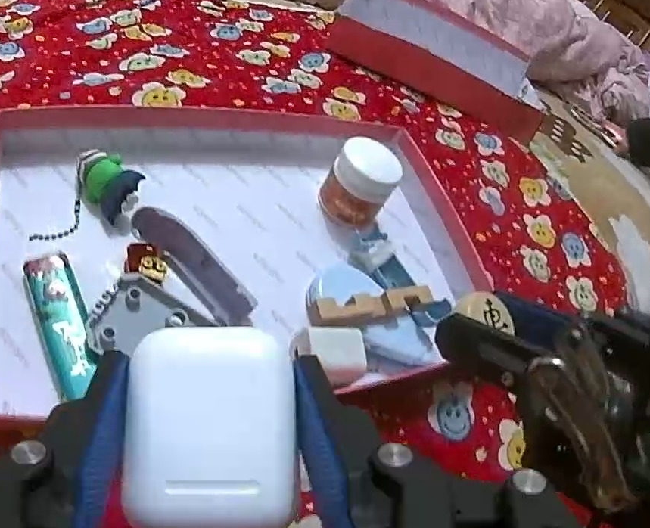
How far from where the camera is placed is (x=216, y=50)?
1.379 ft

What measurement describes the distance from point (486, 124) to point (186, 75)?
354 mm

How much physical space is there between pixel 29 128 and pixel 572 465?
291 millimetres

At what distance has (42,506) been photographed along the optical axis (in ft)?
0.185

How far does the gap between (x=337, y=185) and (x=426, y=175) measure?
0.081 meters

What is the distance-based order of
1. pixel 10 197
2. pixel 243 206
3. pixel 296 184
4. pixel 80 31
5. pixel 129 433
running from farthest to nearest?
1. pixel 80 31
2. pixel 296 184
3. pixel 243 206
4. pixel 10 197
5. pixel 129 433

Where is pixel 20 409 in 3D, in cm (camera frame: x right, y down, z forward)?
(-12.4, 6.4, 15.7)

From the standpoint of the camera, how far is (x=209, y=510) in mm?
89

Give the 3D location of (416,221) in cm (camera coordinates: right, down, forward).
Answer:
(6.8, -3.0, 33.4)

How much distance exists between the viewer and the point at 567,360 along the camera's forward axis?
10.3cm

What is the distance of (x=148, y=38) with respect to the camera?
39.8 centimetres

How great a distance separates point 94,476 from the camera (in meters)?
0.070

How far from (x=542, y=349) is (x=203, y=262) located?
0.522 ft

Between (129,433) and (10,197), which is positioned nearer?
(129,433)

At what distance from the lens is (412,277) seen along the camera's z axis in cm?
29.9

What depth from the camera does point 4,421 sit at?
13.3 cm

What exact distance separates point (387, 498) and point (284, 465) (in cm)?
3.5

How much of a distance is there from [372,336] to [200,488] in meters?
0.160

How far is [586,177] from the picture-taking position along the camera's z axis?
1.998ft

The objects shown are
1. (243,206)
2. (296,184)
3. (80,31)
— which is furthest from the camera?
(80,31)

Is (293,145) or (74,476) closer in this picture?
(74,476)

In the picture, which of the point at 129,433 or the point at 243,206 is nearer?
the point at 129,433

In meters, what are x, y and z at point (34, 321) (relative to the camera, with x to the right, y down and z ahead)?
(-0.130, 0.028, 0.180)
